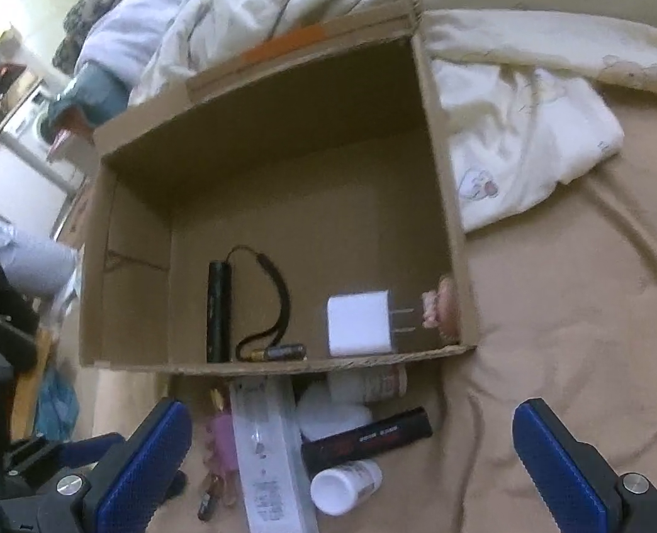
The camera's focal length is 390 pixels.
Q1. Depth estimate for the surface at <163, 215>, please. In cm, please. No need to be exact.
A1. 37 centimeters

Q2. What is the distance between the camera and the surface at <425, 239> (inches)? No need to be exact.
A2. 11 inches

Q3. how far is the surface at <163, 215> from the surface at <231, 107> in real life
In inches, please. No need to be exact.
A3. 6 inches

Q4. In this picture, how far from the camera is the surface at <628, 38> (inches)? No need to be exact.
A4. 10 inches

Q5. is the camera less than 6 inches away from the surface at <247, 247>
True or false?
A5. false

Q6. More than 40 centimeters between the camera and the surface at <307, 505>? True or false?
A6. false

